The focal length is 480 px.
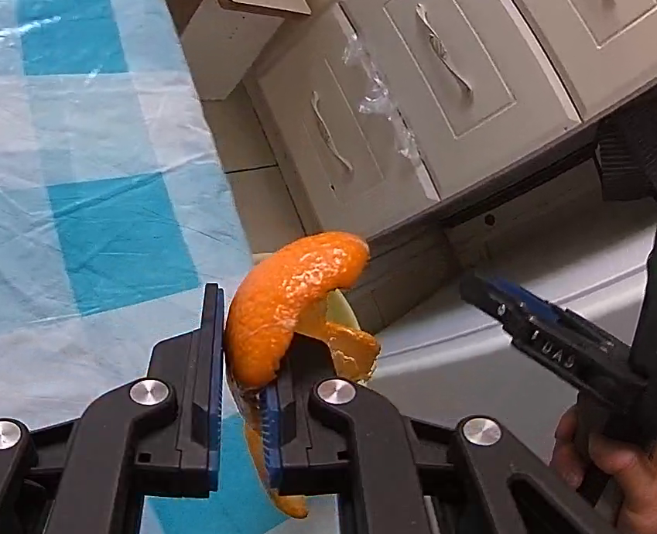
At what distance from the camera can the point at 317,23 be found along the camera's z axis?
670 mm

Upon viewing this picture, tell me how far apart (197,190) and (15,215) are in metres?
0.086

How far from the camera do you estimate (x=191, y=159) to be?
8.58 inches

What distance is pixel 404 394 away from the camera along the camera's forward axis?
22.67 inches

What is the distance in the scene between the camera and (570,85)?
0.478 metres

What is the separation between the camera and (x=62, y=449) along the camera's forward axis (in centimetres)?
6.3

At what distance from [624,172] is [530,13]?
0.231m

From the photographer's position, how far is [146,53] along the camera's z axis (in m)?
0.218

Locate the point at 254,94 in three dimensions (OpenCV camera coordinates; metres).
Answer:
(-0.131, -0.317, 0.829)

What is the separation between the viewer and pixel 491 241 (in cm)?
115.7

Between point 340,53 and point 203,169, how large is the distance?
517mm

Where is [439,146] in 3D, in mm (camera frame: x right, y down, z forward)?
(151, -153, 609)

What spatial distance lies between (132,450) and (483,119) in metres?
0.581

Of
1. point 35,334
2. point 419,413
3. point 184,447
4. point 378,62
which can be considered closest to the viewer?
point 184,447

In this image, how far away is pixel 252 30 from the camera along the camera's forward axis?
67.5cm

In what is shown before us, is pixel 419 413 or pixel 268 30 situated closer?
pixel 419 413

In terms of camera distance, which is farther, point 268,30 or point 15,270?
point 268,30

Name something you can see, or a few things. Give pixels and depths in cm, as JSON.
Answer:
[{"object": "orange peel", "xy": [290, 302], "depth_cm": 9.3}]
